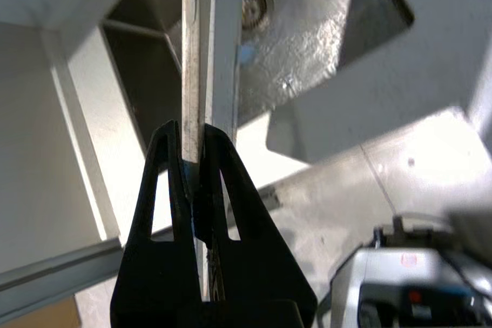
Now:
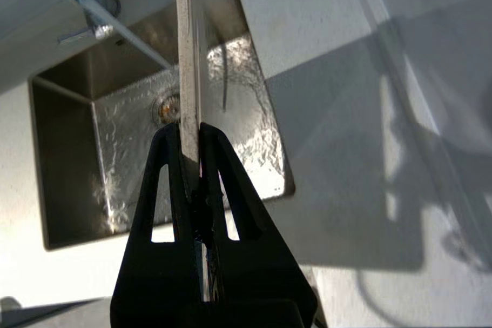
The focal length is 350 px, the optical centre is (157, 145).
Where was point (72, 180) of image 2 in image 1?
[163, 113]
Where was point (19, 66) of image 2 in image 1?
[88, 16]
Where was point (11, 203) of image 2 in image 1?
[111, 145]
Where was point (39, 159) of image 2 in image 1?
[126, 96]
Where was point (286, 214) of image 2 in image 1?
[407, 54]
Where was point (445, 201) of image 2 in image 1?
out of view
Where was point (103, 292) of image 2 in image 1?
hidden
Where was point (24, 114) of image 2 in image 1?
[103, 59]
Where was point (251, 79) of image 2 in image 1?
out of view
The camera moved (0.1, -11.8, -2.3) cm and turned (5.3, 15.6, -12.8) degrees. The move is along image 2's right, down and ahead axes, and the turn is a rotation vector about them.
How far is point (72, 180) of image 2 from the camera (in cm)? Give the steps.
Match in image 1: (163, 113)
Lens distortion: small
With the camera's turn undone = (163, 113) rotated by (-5.3, -15.6, 12.8) degrees = (70, 136)
Disparity in y = 136 - 180 = -44 px
Pixels from centre = 136 - 145 = -9 px
Depth = (focal length × move down - pixels from centre × move ahead) / disparity = (350 × (-11.8) - (-9) × (-2.3)) / (-44) = (-4130 - 20.7) / (-44) = -4150.7 / (-44) = 94.3 cm
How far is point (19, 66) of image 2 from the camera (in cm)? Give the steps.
Match in image 1: (88, 16)
Lens distortion: small
With the camera's turn undone = (88, 16) rotated by (-5.3, -15.6, 12.8) degrees = (15, 19)
Disparity in y = 19 - 66 = -47 px
Pixels from centre = 19 - 145 = -126 px
Depth = (focal length × move down - pixels from centre × move ahead) / disparity = (350 × (-11.8) - (-126) × (-2.3)) / (-47) = (-4130 - 289.8) / (-47) = -4419.8 / (-47) = 94.0 cm
